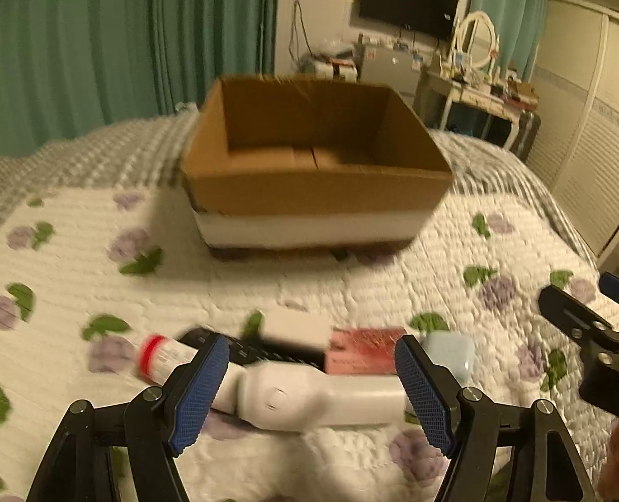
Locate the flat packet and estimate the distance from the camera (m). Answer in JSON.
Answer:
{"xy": [361, 350], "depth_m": 0.197}

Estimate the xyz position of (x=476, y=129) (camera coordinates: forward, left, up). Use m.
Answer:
(1.957, -1.465, 1.092)

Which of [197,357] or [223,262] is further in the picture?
[223,262]

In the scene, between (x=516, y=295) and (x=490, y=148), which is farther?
(x=490, y=148)

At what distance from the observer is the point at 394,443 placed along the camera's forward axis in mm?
137

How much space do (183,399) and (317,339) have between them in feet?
0.45

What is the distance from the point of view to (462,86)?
4.578 feet

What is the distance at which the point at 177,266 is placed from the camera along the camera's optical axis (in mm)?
247

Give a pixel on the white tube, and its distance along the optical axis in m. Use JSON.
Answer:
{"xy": [162, 356], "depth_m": 0.158}

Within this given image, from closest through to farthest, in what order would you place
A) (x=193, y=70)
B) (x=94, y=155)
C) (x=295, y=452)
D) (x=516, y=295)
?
(x=295, y=452)
(x=516, y=295)
(x=94, y=155)
(x=193, y=70)

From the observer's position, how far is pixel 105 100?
1026mm

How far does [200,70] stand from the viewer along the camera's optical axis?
1643mm

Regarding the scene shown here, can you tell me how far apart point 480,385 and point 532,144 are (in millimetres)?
2555

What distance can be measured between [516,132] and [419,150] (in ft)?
7.21

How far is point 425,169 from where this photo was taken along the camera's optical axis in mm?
249

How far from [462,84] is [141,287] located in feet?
6.69

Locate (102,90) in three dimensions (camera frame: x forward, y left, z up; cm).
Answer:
(97.3, 108.8, 87.4)

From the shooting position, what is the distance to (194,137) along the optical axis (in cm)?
19.6

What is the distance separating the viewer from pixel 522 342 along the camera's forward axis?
0.658 ft

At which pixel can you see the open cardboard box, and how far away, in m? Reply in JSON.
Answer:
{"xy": [315, 182], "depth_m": 0.191}
